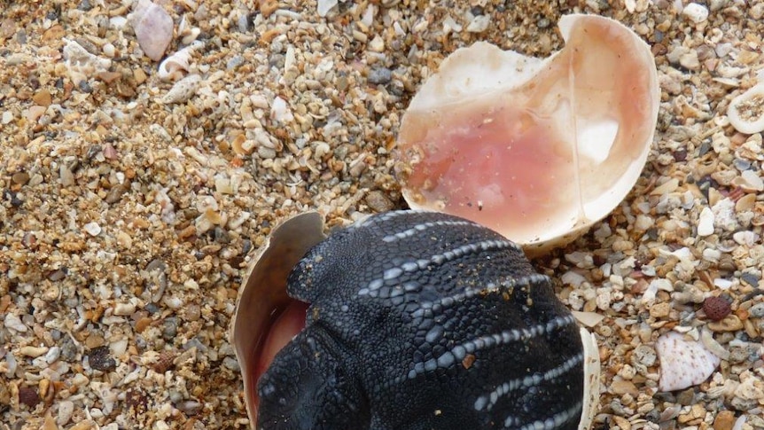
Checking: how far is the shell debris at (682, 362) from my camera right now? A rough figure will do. 18 centimetres
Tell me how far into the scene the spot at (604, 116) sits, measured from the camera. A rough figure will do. 20 centimetres
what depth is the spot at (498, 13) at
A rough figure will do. 21 centimetres
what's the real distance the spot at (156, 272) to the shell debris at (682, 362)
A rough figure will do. 9 centimetres
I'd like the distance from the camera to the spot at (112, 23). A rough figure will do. 19 centimetres
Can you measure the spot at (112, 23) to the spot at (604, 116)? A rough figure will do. 9 centimetres
